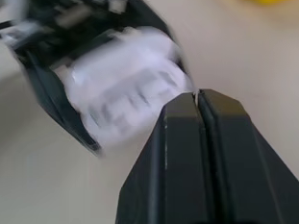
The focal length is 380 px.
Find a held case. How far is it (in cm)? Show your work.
Pixel: (127, 89)
Endpoints: (79, 114), (179, 55)
Size in pixels = sqrt((179 - 79)**2 + (114 - 55)**2) = 116 px
Real size ~ 5.4 cm
Depth = focal length * real size / size in pixels = 380 * 5.4 / 116 = 17.7 cm
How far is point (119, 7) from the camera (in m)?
0.221
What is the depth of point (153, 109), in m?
0.170
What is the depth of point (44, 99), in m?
0.193
